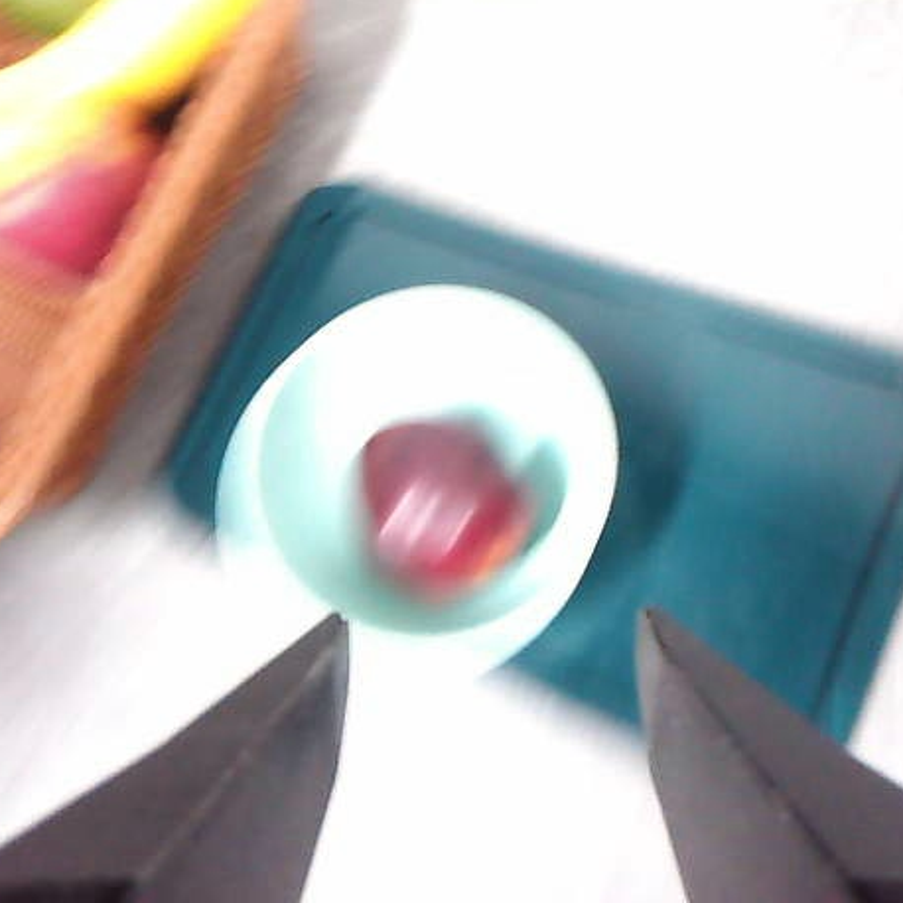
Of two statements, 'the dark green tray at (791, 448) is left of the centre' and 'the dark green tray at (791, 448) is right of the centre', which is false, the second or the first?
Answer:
the first
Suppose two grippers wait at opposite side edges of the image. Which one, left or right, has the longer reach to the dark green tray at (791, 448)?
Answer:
left
